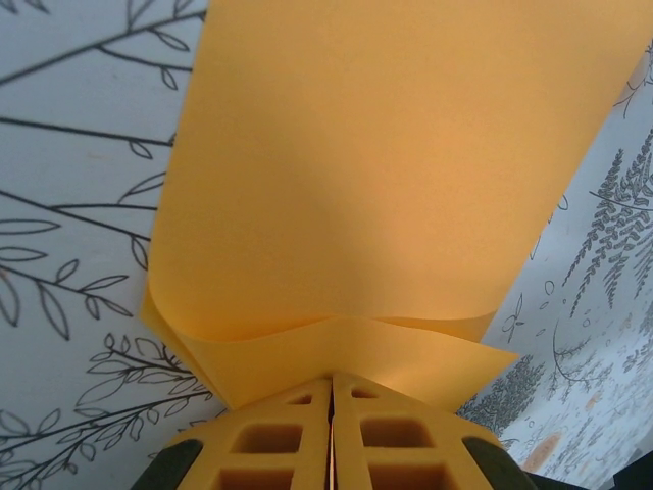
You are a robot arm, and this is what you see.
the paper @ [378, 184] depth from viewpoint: 75 mm.
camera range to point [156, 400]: 68 mm.
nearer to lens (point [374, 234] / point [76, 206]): Point [76, 206].
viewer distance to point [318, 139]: 64 mm.
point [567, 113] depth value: 99 mm.
